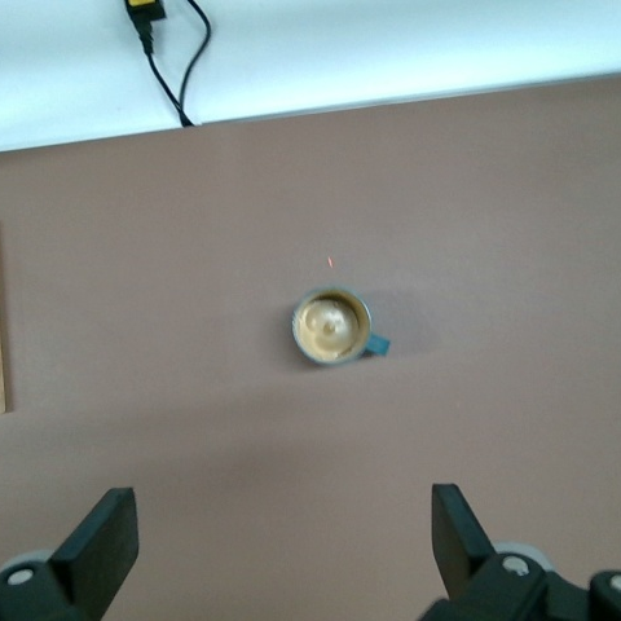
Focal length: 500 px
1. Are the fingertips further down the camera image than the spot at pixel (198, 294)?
Yes
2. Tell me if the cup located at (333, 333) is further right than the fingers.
Yes
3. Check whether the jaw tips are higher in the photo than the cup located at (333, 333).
No
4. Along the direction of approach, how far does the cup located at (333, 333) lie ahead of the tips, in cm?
44.2
